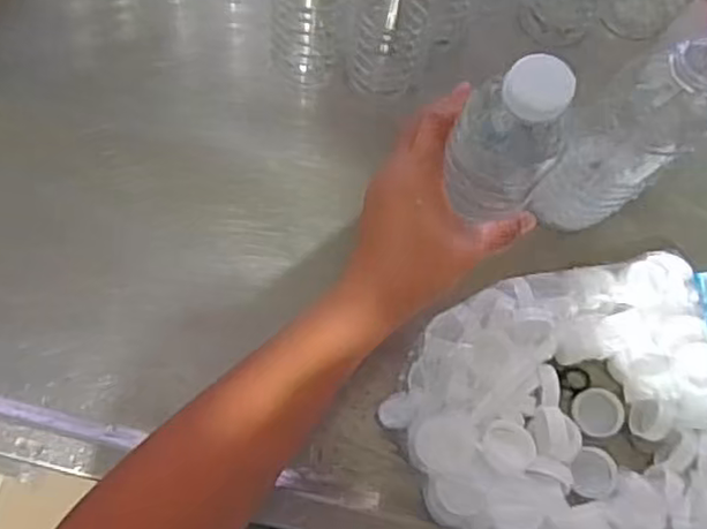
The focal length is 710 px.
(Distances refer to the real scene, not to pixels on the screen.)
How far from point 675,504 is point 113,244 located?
1.336 feet

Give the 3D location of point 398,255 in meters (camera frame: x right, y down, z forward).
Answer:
(0.022, -0.007, 0.407)

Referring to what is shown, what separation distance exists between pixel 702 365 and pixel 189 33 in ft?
1.687

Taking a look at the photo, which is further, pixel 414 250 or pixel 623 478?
pixel 623 478

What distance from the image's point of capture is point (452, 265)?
0.423 metres

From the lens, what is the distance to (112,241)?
20.11 inches

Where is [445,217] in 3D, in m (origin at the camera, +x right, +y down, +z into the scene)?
(0.048, -0.028, 0.410)

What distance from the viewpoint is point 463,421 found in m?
0.468

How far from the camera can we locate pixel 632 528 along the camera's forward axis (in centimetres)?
47.7

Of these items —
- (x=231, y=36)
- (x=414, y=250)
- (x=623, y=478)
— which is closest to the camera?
(x=414, y=250)

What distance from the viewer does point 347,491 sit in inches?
19.32

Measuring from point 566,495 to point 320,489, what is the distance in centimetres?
15.7

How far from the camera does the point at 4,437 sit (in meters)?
0.473

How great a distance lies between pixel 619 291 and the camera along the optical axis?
20.66 inches

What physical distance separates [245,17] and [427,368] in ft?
1.192

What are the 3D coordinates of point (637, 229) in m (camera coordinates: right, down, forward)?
(0.205, -0.028, 0.565)

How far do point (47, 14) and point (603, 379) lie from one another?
0.570 metres

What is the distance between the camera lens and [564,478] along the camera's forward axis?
1.609 ft

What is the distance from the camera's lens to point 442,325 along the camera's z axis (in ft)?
1.677

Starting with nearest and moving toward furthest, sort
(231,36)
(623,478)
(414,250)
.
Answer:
(414,250) → (623,478) → (231,36)

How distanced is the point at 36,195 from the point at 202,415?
0.253 m

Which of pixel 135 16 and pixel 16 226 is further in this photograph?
pixel 135 16
